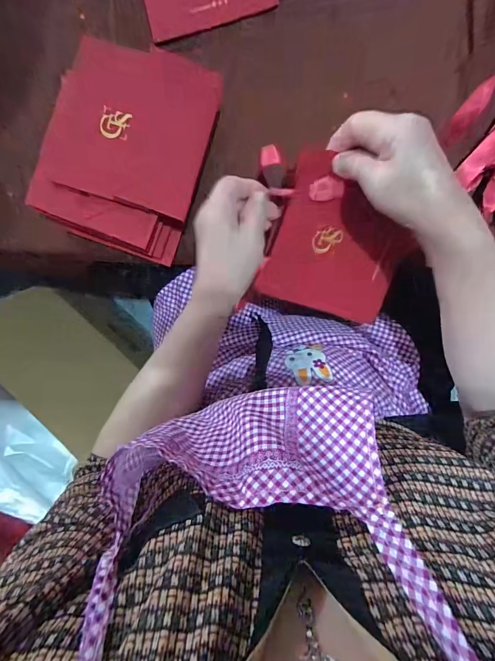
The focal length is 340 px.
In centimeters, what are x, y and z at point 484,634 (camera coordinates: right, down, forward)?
(10.2, 13.1, 14.5)

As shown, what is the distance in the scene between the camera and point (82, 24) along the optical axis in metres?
0.379

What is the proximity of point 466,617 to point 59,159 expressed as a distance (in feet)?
1.461

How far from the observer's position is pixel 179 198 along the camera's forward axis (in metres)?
0.332

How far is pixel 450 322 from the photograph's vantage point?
30.4cm

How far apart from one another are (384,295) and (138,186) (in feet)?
0.911

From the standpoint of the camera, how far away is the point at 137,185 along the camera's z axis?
1.080 feet

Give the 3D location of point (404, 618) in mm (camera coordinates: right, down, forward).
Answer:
(69, 126, 147)

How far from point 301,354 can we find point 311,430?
14.4 cm

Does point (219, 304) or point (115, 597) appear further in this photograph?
point (219, 304)

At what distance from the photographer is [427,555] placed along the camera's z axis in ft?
0.563

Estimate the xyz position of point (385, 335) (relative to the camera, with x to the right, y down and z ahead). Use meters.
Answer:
(0.166, 0.006, 0.403)

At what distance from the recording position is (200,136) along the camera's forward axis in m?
0.325

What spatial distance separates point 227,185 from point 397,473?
0.844ft

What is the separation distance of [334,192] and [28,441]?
2.554 ft

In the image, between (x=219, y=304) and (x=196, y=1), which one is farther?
(x=196, y=1)

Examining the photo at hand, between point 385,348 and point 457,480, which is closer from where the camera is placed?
point 457,480

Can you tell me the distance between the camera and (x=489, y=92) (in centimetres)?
34.4

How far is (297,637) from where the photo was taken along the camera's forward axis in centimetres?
15.1

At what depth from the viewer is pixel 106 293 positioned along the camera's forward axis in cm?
88.1

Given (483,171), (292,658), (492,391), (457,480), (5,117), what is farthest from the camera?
(5,117)

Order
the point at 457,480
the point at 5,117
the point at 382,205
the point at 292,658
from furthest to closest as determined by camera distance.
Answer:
1. the point at 5,117
2. the point at 382,205
3. the point at 457,480
4. the point at 292,658

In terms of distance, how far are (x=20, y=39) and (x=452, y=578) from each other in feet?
1.999
